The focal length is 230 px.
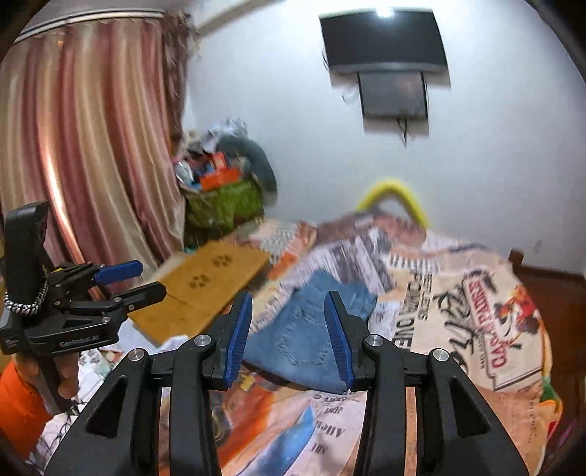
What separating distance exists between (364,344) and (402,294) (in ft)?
1.815

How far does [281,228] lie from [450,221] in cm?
111.8

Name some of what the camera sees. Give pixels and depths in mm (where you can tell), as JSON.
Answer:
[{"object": "curtain", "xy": [91, 147]}, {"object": "jeans", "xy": [311, 341], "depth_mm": 427}]

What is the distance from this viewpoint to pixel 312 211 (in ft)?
5.596

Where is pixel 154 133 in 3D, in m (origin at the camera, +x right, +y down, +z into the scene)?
(-1.003, -0.831, 1.354)

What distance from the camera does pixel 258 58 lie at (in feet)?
4.115

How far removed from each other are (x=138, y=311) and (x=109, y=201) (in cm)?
97.3

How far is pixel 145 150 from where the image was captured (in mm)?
1331

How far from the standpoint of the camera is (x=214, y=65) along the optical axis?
141.9 cm

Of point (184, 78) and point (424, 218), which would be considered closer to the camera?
point (424, 218)

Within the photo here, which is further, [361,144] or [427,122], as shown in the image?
[361,144]

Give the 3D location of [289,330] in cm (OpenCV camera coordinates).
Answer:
(0.6, 18.5, 45.8)

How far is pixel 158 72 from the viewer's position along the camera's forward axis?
1.266m

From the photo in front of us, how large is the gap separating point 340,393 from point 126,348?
0.736 m

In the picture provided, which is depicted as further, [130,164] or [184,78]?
[184,78]

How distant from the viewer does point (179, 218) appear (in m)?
1.579

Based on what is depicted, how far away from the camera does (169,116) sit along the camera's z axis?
5.020 ft

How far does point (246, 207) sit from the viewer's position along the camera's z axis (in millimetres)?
1646
